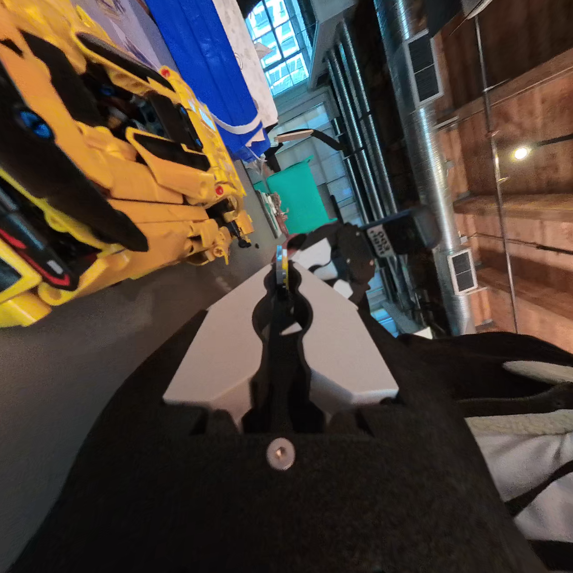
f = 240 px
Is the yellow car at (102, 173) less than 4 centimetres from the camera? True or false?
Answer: False
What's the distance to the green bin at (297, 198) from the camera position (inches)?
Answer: 55.4 inches
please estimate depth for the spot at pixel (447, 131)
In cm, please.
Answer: 346.6 centimetres
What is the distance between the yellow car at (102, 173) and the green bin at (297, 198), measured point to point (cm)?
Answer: 142.5 centimetres
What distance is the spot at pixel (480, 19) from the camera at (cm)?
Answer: 260.3 centimetres
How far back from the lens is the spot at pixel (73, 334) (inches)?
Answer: 3.8 inches
